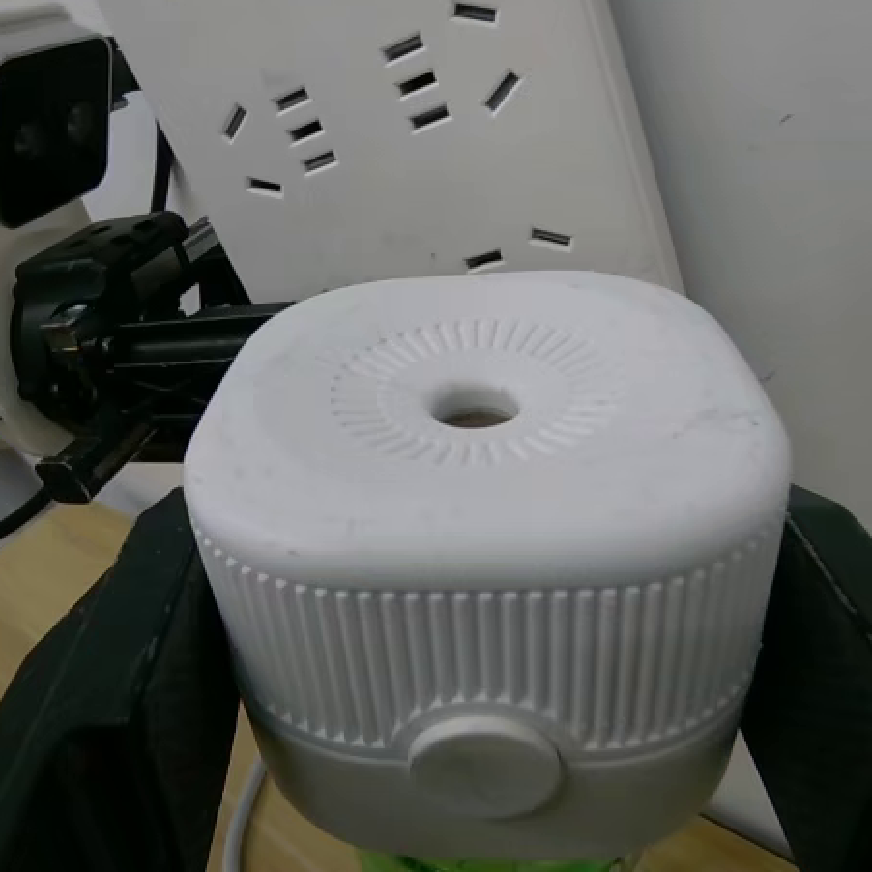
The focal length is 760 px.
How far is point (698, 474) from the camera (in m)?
0.063
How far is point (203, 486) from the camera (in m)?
0.068
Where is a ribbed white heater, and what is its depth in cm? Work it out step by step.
Position in the image: (488, 499)
Edges: (207, 565), (772, 565)
Size in pixels = 772 - 207 = 565 px
True size ≈ 4.9 cm
Distance from the camera = focal length · true size / size in pixels = 760 · 4.9 / 565 = 6.6 cm
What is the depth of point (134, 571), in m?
0.073
